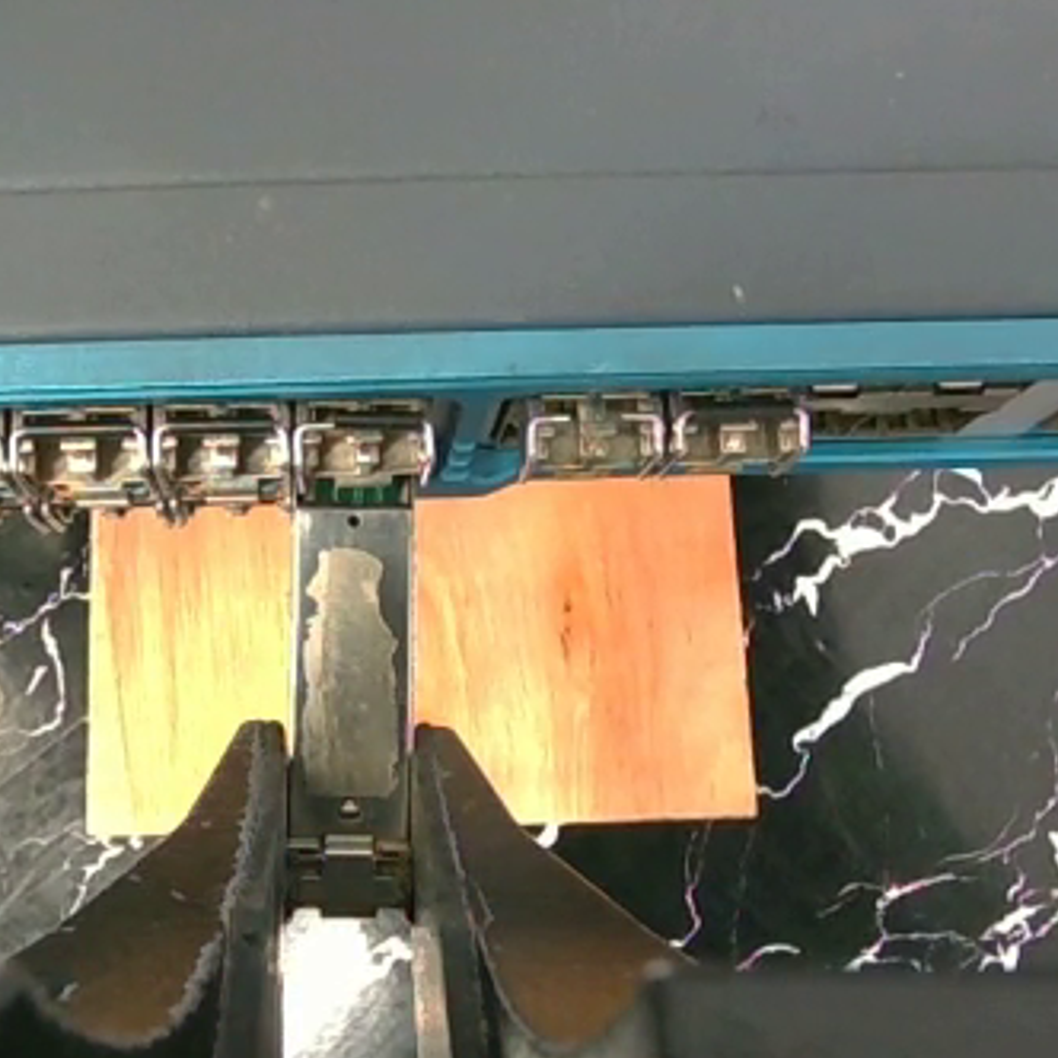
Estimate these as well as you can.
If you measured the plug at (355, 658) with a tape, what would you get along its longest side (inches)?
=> 1.7 inches
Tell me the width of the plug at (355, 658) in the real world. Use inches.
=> 0.5 inches
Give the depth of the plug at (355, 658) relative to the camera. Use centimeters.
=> 13.5 centimeters
